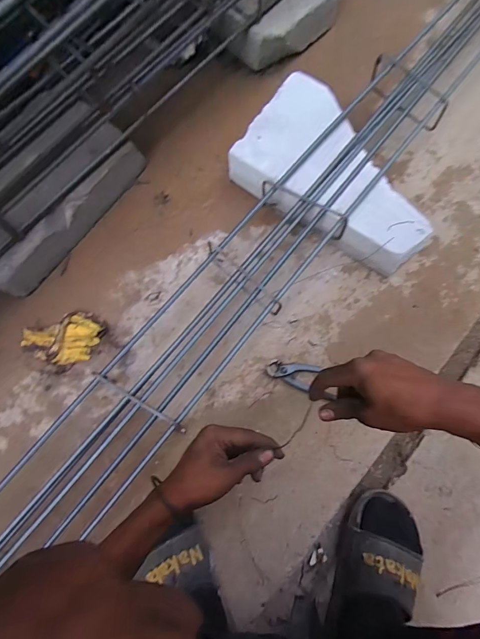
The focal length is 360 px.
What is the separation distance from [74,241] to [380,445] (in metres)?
0.631

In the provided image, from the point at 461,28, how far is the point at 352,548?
89.6 cm

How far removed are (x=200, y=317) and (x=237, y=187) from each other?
299 millimetres

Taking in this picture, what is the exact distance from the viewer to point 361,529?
497 mm

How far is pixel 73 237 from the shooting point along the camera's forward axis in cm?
63.8

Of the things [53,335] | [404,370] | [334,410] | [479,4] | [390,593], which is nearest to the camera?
[404,370]

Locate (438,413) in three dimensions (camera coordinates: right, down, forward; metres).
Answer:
(0.162, 0.078, 0.287)

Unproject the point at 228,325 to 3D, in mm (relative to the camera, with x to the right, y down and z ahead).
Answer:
(-19, 11, 546)

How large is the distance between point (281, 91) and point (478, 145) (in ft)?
1.288

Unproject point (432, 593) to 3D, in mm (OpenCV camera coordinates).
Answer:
(288, 412, 503)

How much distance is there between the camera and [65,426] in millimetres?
580

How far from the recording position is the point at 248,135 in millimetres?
629

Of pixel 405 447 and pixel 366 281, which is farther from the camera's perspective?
pixel 366 281

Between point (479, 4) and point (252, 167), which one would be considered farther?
point (479, 4)

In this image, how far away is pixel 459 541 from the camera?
20.44 inches

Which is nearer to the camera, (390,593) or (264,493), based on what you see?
(390,593)

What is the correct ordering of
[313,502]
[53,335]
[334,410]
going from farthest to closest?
1. [53,335]
2. [313,502]
3. [334,410]

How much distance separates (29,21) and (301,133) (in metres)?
0.413

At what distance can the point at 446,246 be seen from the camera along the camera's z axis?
2.148 feet

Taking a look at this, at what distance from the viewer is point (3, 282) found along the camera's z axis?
1.901 ft

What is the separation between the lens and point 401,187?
692 millimetres

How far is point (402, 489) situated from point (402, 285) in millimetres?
340

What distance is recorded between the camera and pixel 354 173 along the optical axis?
2.014 ft
